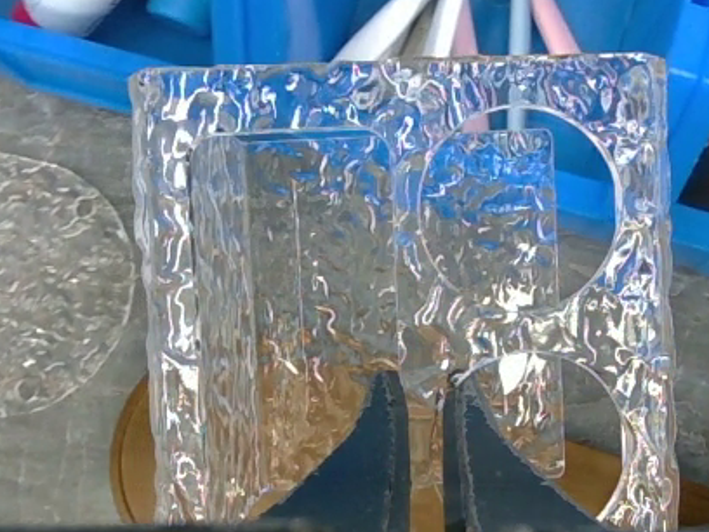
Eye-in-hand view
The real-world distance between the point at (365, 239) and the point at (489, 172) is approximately 2.6 cm.
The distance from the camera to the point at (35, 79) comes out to 33.9 cm.
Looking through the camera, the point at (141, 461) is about 30.9 cm away.
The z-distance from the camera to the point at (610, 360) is 13.3 cm.
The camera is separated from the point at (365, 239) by 14.2 cm.
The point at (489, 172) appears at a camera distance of 13.6 cm.
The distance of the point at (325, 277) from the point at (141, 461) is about 19.7 cm.
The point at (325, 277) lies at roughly 14.5 cm from the camera.
